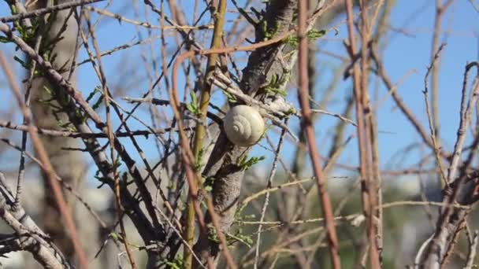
Question: Tell me the distance between the camera and the white snail shell seen at <243, 125>. I need it in centimetres.
Answer: 40.0

Question: Tell me the distance between the camera and the spot at pixel <234, 166>. I need it in centimetres.
Answer: 43.7

Question: Tell me the distance between the camera and the spot at pixel <98, 156>. I need it in centimetres.
Answer: 44.8

